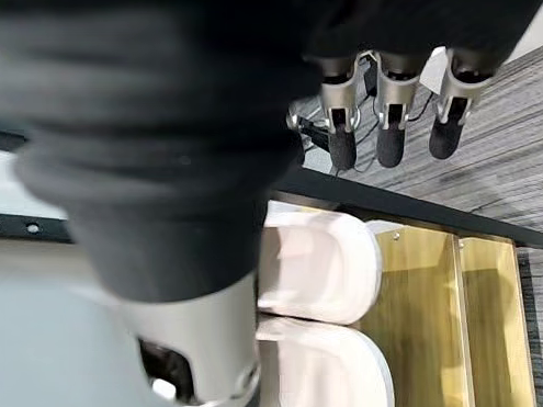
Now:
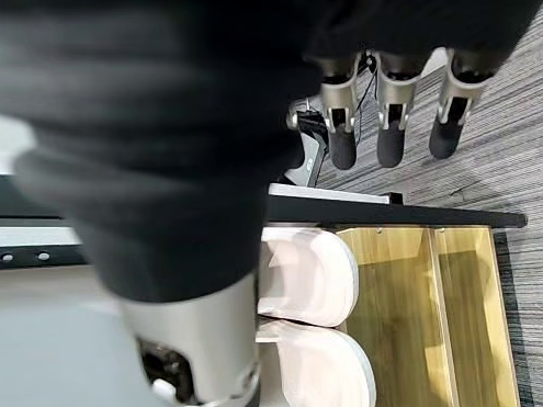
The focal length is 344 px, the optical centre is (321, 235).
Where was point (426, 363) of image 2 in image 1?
[441, 387]
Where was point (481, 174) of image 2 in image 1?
[503, 193]
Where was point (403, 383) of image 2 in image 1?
[415, 406]
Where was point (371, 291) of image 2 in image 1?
[383, 303]
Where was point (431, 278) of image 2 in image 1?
[453, 289]
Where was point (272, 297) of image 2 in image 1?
[278, 291]
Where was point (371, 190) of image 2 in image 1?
hidden
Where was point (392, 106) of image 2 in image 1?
on the gripper
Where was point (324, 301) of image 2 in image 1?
[340, 293]
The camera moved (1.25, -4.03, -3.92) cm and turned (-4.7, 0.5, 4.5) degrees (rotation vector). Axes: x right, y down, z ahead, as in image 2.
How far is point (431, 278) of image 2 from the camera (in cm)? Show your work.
Same point in image 1: (453, 289)
Lens distortion: small
With the camera's turn undone = (453, 289) rotated by (4.7, -0.5, -4.5) degrees = (451, 250)
Parallax in y = 250 − 278 = -28 px
Pixels from centre = 250 − 235 = 15 px
Depth = (focal length × move down − pixels from centre × move ahead) ÷ parallax = (344 × (-4.03) − 15 × (-3.92)) ÷ (-28) = (-1386.32 − (-58.8)) ÷ (-28) = -1327.52 ÷ (-28) = 47.4 cm
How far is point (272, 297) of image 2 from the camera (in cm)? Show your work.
Same point in image 1: (278, 291)
Lens distortion: small
With the camera's turn undone = (278, 291) rotated by (4.7, -0.5, -4.5) degrees = (279, 266)
Parallax in y = 266 − 297 = -31 px
Pixels from centre = 266 − 235 = 31 px
Depth = (focal length × move down − pixels from centre × move ahead) ÷ parallax = (344 × (-4.03) − 31 × (-3.92)) ÷ (-31) = (-1386.32 − (-121.52)) ÷ (-31) = -1264.8 ÷ (-31) = 40.8 cm
